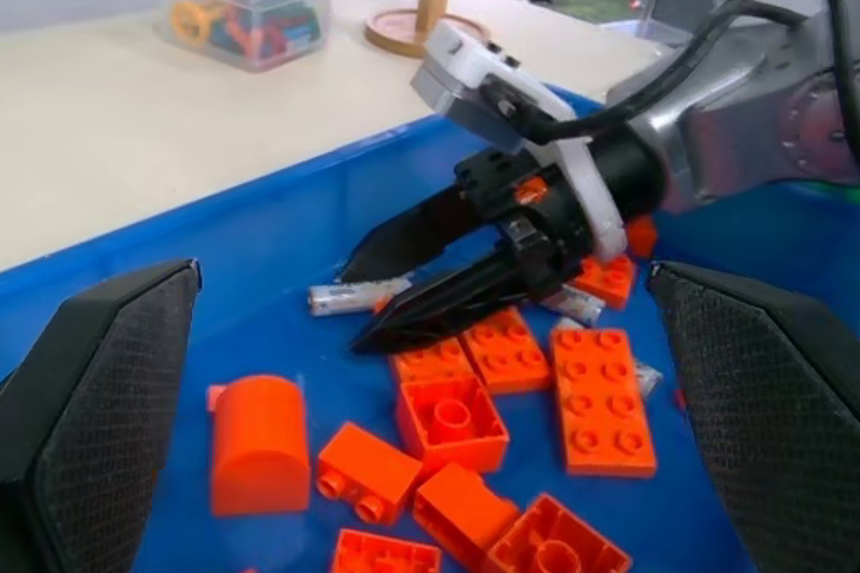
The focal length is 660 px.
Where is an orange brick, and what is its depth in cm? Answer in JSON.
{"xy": [602, 405], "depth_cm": 24.7}
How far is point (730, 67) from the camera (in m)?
0.24
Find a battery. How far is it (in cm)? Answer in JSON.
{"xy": [329, 299], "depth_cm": 29.3}
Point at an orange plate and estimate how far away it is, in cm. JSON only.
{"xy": [374, 567], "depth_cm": 19.5}
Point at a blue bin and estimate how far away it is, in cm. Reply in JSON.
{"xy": [271, 238], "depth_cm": 28.4}
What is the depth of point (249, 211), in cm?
27.0
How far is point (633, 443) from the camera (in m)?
0.23
